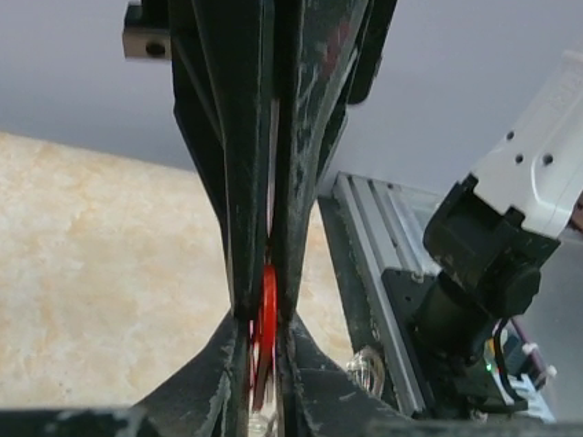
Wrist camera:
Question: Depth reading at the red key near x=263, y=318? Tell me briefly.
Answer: The camera is 11.8 centimeters from the red key near x=263, y=318.

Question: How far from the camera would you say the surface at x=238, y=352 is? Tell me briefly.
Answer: 11.1 centimeters, roughly.

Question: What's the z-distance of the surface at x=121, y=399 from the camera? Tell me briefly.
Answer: Roughly 34.7 centimeters from the viewpoint.

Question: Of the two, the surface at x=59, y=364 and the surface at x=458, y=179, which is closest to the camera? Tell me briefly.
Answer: It's the surface at x=59, y=364.

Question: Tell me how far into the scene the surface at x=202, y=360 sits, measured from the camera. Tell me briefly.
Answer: It's 10.3 centimeters away.

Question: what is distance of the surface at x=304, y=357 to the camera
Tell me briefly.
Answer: 10.6 centimeters or so.

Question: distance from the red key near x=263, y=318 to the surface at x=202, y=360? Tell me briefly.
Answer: They're about 1.9 centimeters apart.

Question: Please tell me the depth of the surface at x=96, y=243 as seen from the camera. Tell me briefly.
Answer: The surface at x=96, y=243 sits about 47.4 centimeters away.

